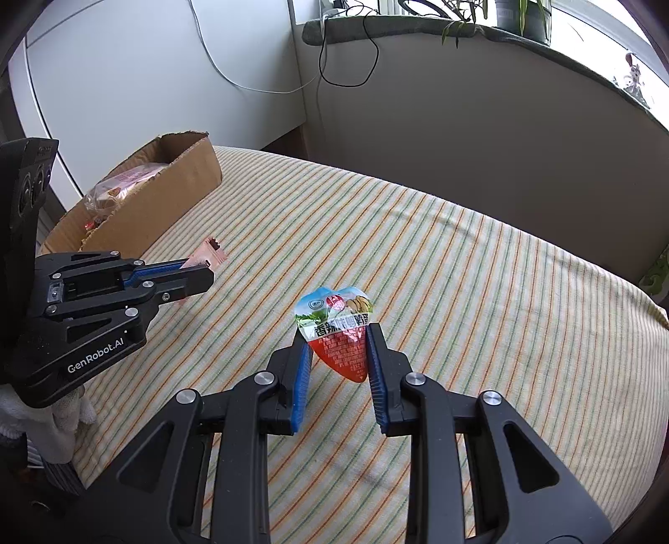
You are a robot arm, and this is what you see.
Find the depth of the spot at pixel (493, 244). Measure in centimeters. Depth: 18.1 centimeters.
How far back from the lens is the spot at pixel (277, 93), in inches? Its depth is about 21.9 inches.
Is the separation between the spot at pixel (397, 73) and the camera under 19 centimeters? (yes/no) no
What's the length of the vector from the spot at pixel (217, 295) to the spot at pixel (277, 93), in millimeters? 607 millimeters or so.
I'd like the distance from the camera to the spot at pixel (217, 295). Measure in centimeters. 17.8 centimeters, roughly.
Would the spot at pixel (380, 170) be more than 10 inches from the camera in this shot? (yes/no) yes
